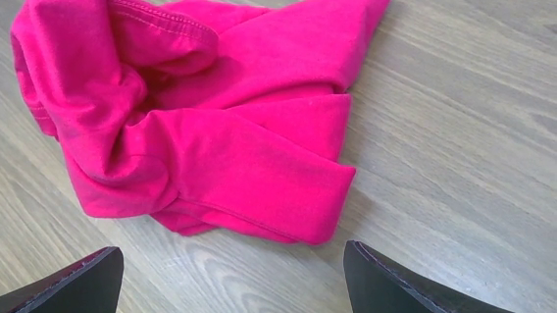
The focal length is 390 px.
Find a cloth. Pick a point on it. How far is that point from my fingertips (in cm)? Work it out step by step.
Where the fingertips would meet: at (231, 251), depth: about 14.9 cm
Cloth: at (194, 112), depth: about 25.7 cm
Forward = object depth - fingertip depth = 25.7 - 14.9 = 10.8 cm
Right of the fingertips: about -2.8 cm
Down from the fingertips: about -7.8 cm
Straight-line distance = sqrt(forward^2 + right^2 + down^2) = sqrt(10.8^2 + (-2.8)^2 + (-7.8)^2) = 13.6 cm
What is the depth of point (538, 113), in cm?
24.3
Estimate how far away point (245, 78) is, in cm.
26.0
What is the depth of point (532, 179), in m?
0.236
